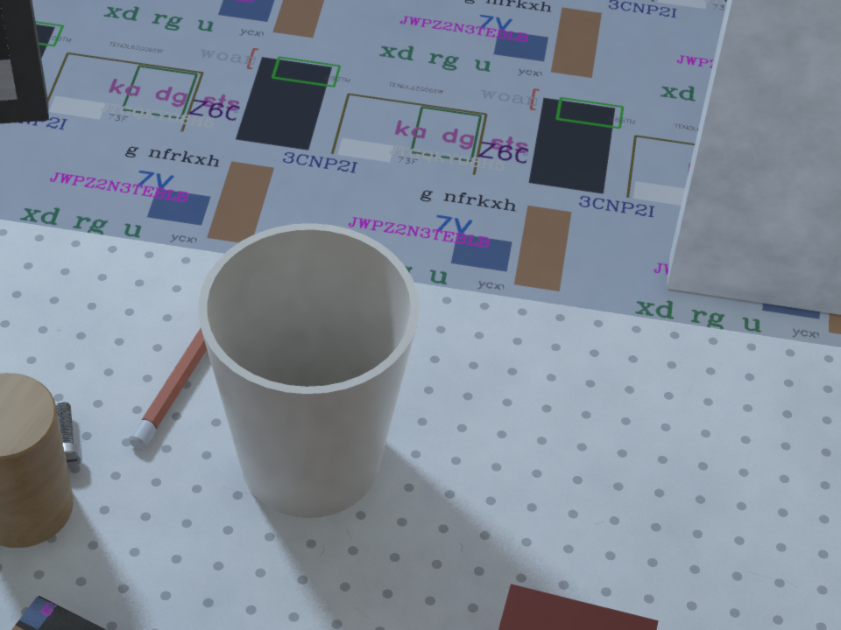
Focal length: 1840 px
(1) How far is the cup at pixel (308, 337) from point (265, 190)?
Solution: 1.381 metres.
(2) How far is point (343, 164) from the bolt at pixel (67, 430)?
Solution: 1.408 metres.
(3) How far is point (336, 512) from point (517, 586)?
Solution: 0.099 metres.
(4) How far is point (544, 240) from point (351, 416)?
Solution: 1.413 metres.
